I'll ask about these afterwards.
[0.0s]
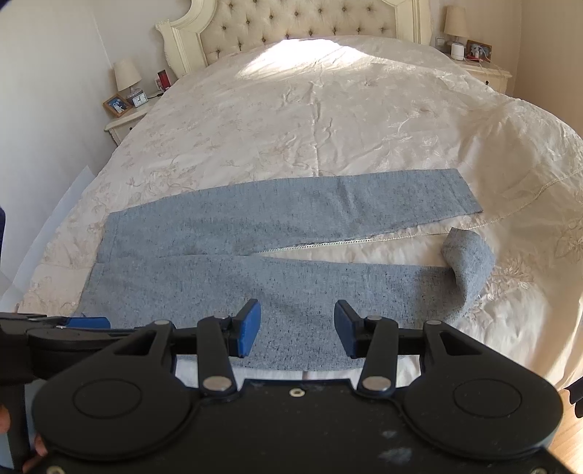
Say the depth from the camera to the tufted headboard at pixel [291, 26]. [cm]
~133.9 cm

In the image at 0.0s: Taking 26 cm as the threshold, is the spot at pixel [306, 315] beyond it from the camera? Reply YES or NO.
YES

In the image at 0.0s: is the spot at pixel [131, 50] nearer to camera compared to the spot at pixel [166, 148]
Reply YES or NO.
NO

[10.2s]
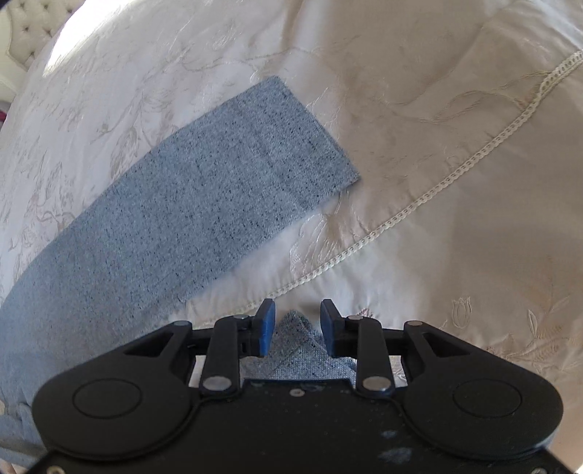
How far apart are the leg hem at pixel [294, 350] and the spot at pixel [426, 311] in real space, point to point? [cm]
~9.1 cm

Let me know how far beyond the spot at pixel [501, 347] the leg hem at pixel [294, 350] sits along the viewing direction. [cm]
~5.0 cm

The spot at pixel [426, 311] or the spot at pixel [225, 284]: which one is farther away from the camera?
the spot at pixel [225, 284]

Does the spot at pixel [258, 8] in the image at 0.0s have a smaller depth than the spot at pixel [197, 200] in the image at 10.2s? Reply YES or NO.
NO

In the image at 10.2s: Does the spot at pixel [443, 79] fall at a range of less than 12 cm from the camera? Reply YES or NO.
NO

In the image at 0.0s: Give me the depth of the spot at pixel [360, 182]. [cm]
~56.8 cm

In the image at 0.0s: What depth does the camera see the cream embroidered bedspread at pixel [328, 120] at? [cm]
~76.7 cm

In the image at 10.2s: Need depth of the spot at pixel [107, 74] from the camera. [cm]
~33.7 cm

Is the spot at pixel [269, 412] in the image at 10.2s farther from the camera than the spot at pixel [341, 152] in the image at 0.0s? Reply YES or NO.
NO

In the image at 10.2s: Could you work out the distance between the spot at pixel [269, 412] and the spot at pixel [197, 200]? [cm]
~20.4 cm

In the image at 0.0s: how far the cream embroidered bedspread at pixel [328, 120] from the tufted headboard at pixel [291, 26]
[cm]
~115.2 cm

